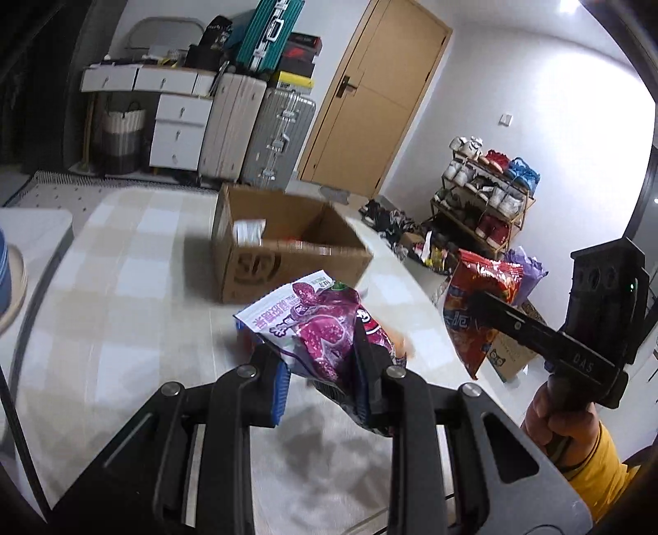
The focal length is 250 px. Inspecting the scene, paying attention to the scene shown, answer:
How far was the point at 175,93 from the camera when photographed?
4.144 feet

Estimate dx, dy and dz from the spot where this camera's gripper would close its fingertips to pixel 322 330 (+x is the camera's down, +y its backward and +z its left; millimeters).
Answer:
(-5, 30, 0)

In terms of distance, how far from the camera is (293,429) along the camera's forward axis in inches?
9.24

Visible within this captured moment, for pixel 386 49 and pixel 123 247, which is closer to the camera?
pixel 123 247

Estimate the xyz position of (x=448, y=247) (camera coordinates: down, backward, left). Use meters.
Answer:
(-0.089, -1.870, -1.007)

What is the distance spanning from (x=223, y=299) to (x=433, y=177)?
8.372 feet

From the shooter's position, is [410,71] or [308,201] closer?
[308,201]

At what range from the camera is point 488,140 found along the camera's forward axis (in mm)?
1752

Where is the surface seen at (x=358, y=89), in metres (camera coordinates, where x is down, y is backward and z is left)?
(-1.619, -2.021, -0.340)

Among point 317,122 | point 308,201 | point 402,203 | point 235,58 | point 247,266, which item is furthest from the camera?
point 402,203

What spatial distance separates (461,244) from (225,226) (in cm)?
198.4

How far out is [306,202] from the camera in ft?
1.511

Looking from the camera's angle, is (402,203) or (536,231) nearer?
(536,231)

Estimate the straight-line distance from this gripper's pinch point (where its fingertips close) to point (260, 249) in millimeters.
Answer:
195

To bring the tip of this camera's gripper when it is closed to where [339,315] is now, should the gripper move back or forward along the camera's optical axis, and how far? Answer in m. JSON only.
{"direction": "back", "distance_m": 0.022}

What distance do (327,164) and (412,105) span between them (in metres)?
1.168

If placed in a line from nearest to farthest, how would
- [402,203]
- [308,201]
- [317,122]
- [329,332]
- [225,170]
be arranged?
[329,332] < [308,201] < [225,170] < [317,122] < [402,203]

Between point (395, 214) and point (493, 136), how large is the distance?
4.137 ft

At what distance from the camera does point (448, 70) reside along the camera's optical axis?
205.0 centimetres

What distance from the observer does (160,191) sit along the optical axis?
1.660 feet

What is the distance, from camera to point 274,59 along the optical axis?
1.366 meters

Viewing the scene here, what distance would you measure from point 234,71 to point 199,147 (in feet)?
2.027

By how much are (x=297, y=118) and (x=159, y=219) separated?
1512 millimetres

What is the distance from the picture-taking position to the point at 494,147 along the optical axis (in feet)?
5.583

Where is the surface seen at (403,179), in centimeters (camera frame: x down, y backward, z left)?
(-91.9, -276.7, -94.0)

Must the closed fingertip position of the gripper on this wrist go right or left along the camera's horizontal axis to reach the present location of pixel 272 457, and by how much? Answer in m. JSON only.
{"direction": "left", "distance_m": 0.053}

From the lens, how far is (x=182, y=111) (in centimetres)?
136.8
